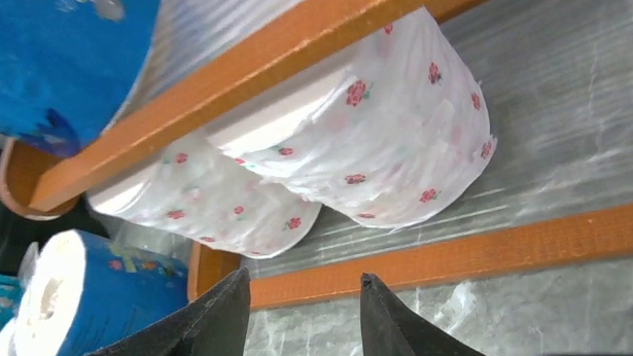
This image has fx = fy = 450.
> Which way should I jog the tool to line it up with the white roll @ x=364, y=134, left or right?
Right
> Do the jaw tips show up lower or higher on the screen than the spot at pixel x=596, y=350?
Higher
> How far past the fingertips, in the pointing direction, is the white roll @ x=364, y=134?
6.1 cm
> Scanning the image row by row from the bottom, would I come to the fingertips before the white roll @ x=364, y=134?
Yes
